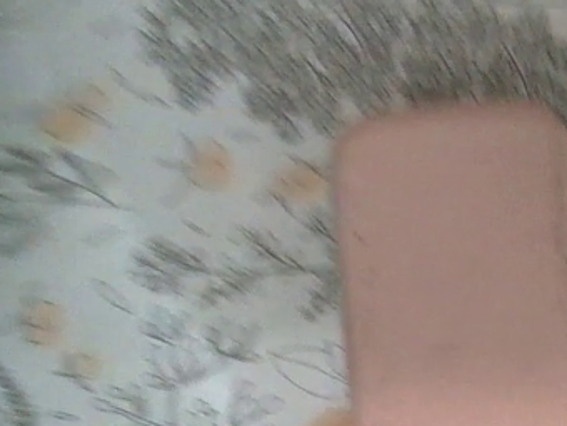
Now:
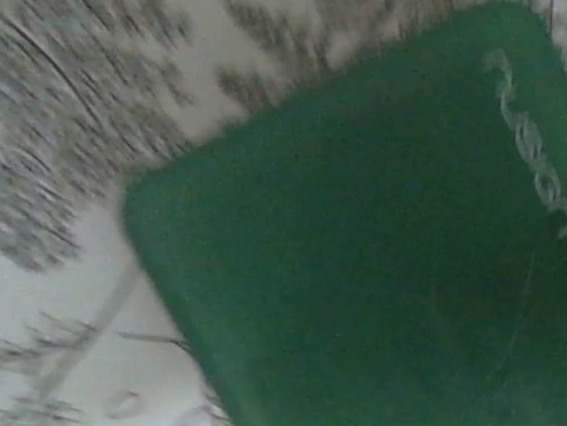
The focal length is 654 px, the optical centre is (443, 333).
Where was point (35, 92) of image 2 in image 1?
[507, 86]
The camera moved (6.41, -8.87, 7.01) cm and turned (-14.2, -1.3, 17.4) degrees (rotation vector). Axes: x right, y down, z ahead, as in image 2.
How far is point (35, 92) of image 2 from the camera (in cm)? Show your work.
In image 1: (507, 86)
Lens distortion: too large to triangulate
Depth by eye ~ 11.2 cm
